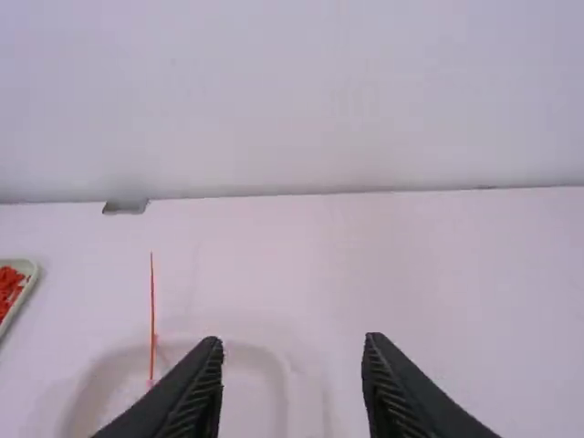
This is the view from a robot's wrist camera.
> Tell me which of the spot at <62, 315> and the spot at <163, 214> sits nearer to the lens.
spot at <62, 315>
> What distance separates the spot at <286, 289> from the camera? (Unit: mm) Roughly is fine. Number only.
426
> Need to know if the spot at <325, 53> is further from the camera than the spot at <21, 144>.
no
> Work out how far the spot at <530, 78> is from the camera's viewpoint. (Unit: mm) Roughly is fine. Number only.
467
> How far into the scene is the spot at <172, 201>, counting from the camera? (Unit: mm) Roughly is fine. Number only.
553
